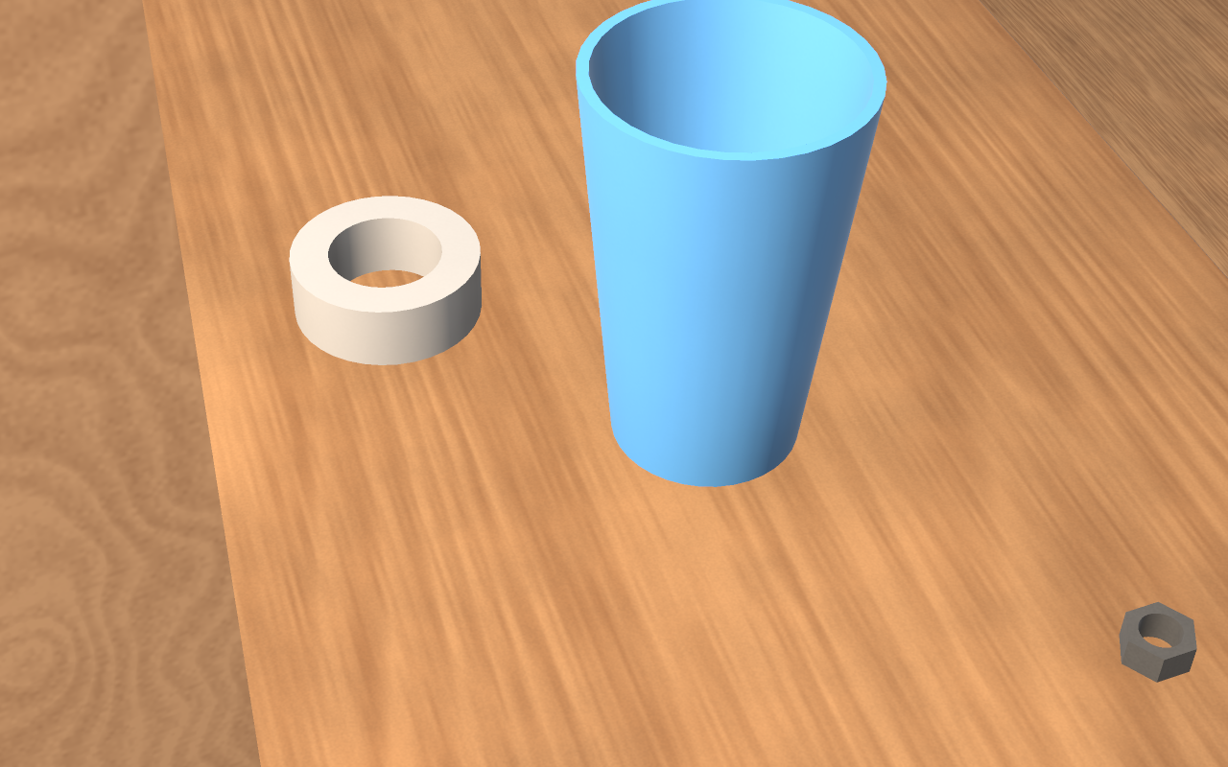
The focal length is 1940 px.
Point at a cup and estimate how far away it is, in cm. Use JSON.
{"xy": [720, 224], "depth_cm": 44.0}
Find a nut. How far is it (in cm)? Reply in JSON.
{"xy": [1163, 629], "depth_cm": 47.0}
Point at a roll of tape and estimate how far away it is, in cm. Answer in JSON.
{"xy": [392, 312], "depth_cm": 52.8}
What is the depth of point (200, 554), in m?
0.356
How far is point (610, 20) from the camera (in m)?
0.468
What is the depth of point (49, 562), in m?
0.339
